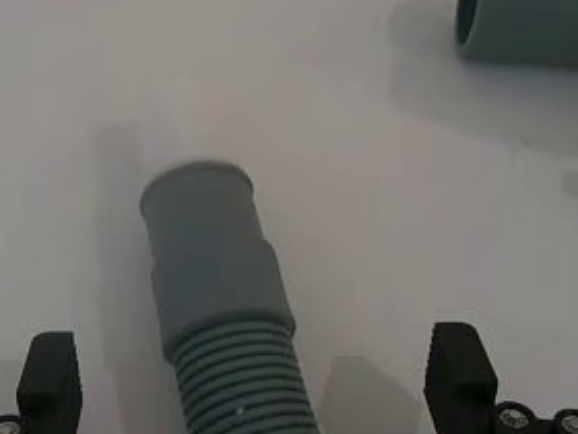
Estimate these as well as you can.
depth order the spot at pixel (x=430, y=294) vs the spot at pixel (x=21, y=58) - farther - the spot at pixel (x=21, y=58)
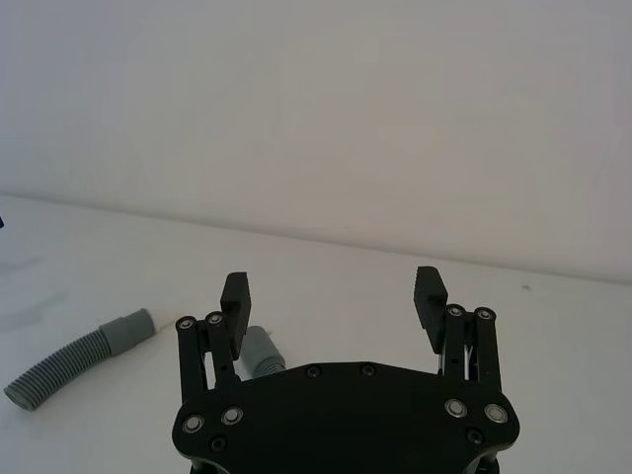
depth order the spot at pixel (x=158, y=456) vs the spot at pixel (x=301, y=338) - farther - the spot at pixel (x=301, y=338)
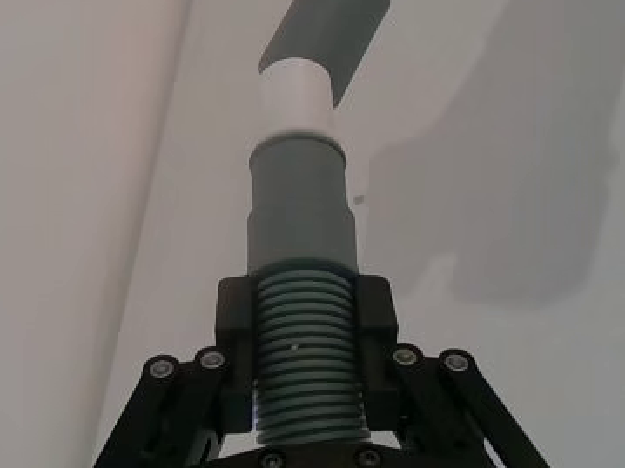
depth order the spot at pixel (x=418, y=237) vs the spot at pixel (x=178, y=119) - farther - the spot at pixel (x=178, y=119)
